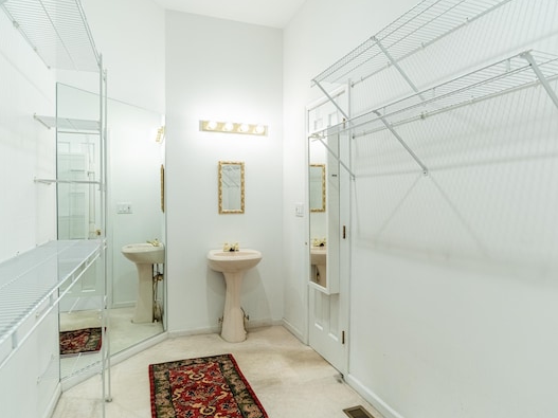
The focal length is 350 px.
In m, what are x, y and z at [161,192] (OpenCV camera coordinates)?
(-1.16, -0.17, 3.44)

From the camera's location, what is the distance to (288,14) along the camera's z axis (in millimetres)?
3498

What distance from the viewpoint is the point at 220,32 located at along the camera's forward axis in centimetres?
358

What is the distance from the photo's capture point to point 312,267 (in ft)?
10.2

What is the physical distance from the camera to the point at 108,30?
292cm

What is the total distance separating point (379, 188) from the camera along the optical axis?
2.23m

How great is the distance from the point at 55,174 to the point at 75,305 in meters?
0.98

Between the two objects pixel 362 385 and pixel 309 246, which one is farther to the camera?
pixel 309 246

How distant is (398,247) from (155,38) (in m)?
2.93

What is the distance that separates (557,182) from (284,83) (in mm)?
2980

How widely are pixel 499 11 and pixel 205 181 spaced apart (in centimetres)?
277

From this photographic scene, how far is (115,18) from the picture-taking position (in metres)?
2.98

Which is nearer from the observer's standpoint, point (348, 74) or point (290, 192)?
point (348, 74)

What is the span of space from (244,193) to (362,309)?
182cm

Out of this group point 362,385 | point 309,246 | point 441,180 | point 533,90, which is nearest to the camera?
point 533,90

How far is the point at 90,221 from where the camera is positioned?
105 inches

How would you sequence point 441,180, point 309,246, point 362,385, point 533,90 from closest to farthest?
1. point 533,90
2. point 441,180
3. point 362,385
4. point 309,246

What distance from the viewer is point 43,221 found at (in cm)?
211

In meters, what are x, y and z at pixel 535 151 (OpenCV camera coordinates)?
(0.97, -0.22, 1.31)

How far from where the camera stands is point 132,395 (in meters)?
2.46

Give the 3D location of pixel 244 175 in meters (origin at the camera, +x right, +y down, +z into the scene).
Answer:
(-0.37, -0.36, 3.70)

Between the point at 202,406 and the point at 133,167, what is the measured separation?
2.03m

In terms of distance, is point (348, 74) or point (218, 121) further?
point (218, 121)
